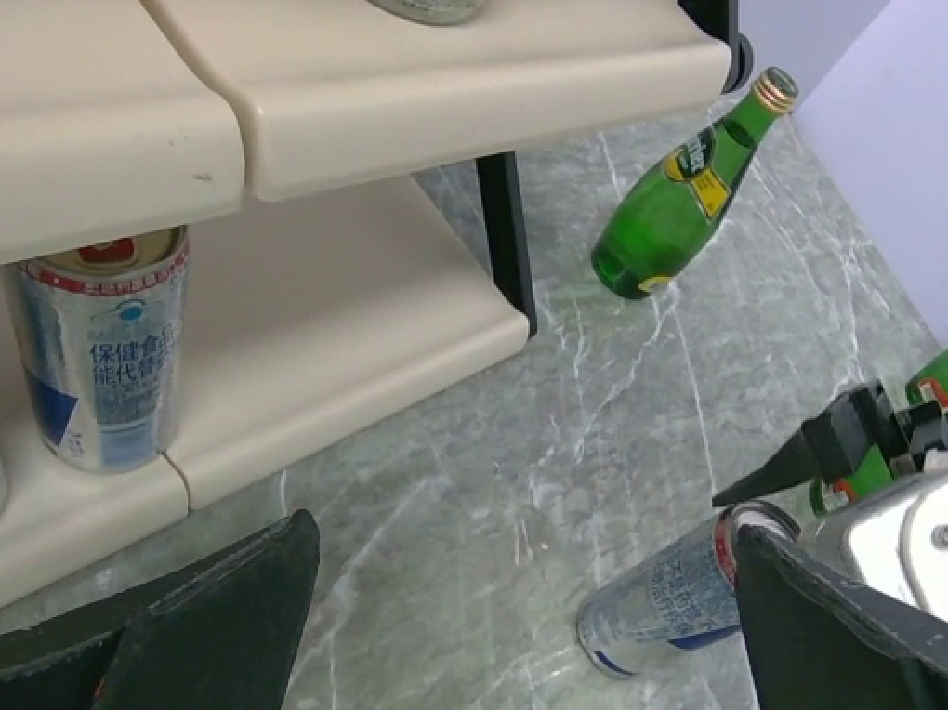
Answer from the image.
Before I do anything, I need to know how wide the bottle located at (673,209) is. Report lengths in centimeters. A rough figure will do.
Approx. 5 centimeters
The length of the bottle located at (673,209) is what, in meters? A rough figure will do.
Approx. 0.19 meters
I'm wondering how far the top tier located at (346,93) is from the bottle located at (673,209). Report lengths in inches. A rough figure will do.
Approx. 14 inches
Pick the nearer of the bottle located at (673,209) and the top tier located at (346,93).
The top tier
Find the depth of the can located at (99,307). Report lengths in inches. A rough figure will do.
Approx. 9 inches
